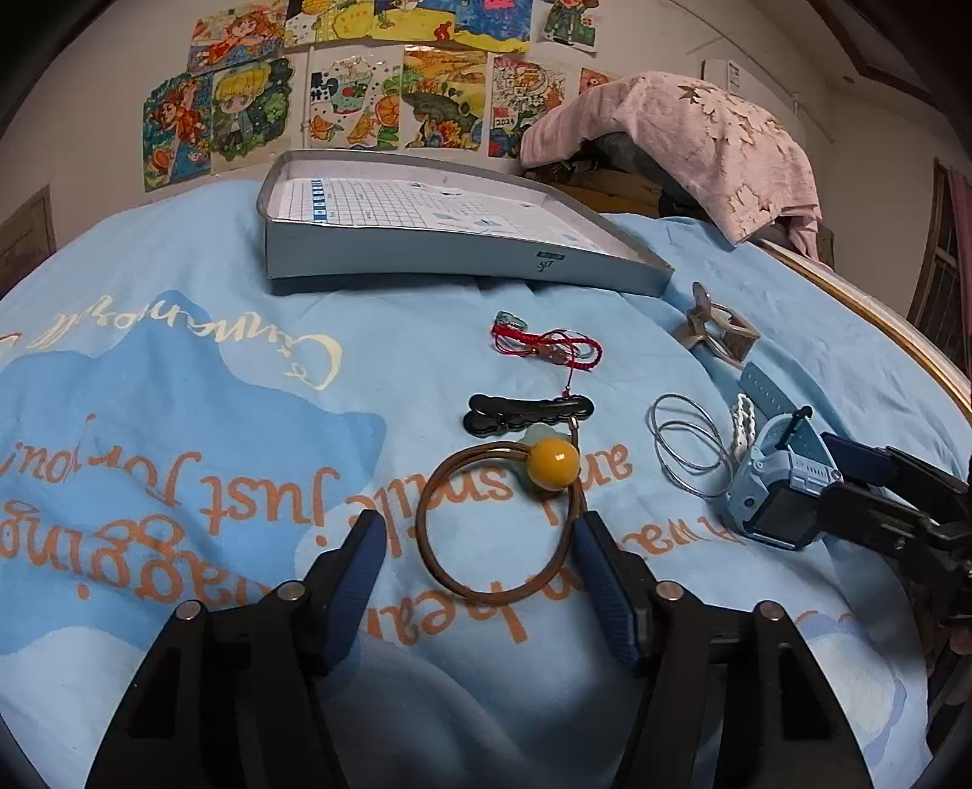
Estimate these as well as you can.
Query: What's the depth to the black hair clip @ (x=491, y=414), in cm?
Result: Looks like 14 centimetres.
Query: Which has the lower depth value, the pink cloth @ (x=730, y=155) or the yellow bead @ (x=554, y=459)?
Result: Should be the yellow bead.
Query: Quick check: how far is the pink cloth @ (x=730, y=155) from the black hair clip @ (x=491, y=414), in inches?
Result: About 24 inches.
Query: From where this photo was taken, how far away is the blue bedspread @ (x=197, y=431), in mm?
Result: Looks like 104 millimetres.
